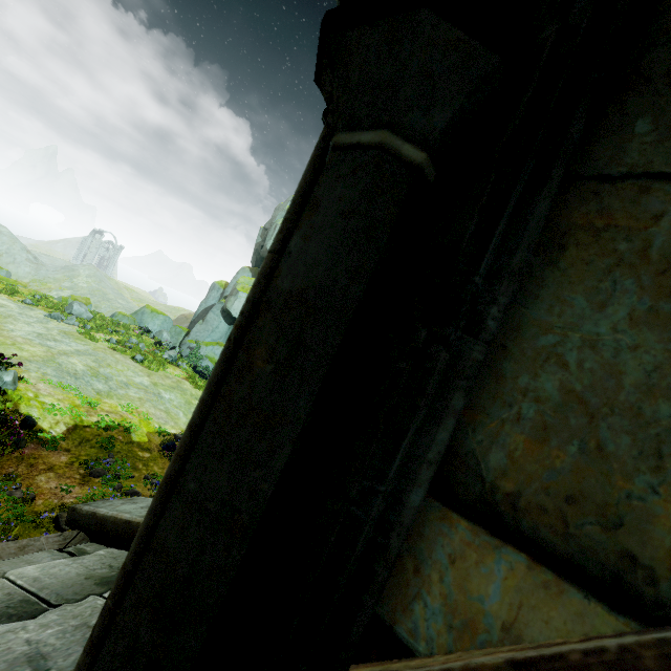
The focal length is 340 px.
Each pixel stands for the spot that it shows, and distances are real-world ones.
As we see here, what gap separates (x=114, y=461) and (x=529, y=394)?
14763 millimetres

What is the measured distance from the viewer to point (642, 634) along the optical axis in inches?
18.3

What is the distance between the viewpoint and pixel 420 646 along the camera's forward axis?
0.57m

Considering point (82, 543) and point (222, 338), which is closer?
point (82, 543)

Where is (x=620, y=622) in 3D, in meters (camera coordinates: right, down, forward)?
(0.39, 0.39, 0.45)

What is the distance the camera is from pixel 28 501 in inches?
348

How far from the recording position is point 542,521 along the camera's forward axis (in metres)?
0.53

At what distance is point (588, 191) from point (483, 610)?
74 centimetres

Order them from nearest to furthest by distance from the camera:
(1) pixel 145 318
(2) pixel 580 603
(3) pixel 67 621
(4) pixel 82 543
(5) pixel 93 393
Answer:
(2) pixel 580 603, (3) pixel 67 621, (4) pixel 82 543, (5) pixel 93 393, (1) pixel 145 318

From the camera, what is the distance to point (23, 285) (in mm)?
29516

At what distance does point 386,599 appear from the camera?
614 mm

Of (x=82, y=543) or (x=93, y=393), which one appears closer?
(x=82, y=543)

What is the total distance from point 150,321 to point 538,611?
34.0m

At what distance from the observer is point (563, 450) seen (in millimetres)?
535

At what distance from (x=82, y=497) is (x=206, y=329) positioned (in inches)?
845

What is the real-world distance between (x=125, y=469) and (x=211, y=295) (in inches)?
1058

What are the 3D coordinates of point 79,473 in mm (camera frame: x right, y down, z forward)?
(-8226, 4424, 10766)

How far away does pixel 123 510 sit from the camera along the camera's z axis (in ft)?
8.37

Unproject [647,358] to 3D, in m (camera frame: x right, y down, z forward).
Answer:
(0.48, 0.03, 0.51)

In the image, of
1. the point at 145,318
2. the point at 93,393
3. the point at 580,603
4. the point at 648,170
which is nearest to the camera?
the point at 580,603

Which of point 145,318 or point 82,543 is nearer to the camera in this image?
point 82,543

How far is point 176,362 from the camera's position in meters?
24.4

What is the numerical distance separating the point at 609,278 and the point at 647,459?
287mm
